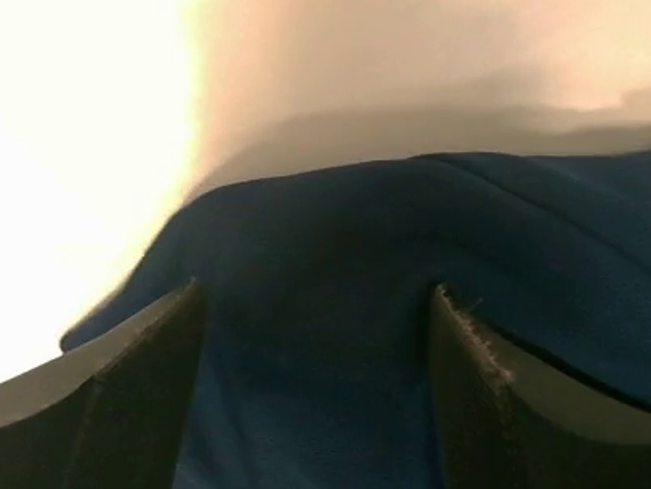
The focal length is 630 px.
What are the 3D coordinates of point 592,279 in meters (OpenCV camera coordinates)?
(0.062, 0.008, 0.146)

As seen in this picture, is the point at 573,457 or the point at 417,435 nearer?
the point at 573,457

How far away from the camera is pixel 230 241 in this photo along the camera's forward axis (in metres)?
0.153

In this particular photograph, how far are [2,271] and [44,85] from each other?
0.183ft

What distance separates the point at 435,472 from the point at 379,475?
1.4 cm

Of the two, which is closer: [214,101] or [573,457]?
[573,457]

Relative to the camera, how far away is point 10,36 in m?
0.153

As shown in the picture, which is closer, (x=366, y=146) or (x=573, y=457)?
(x=573, y=457)

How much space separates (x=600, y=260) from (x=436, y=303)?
4.4cm

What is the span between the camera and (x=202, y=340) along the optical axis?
0.150m

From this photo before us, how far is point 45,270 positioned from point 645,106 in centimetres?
17.1

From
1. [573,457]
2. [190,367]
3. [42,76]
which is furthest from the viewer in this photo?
[42,76]

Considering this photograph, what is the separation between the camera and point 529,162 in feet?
0.481

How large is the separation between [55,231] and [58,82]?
4.1cm

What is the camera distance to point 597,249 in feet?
0.475

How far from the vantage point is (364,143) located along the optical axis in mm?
167

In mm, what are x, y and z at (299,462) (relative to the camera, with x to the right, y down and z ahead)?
(-7, 56, 164)

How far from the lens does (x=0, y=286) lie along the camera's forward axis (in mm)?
181

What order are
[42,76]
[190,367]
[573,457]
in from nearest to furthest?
[573,457] < [190,367] < [42,76]

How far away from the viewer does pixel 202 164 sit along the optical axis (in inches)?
6.61

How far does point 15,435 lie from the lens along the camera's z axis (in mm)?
65

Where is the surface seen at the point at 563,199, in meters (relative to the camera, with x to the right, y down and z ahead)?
(0.055, -0.010, 0.144)

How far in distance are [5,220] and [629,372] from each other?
6.59 inches
